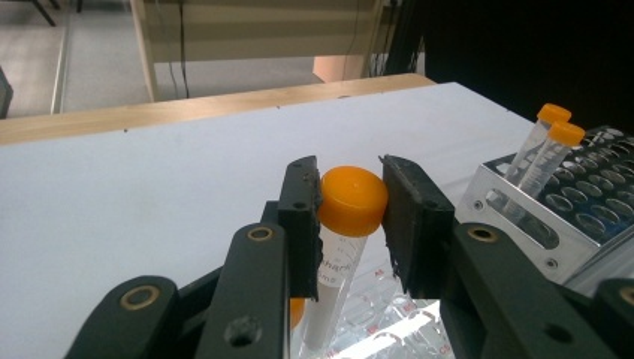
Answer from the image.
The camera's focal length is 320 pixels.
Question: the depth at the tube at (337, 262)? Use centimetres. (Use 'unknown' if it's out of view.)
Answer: 11 cm

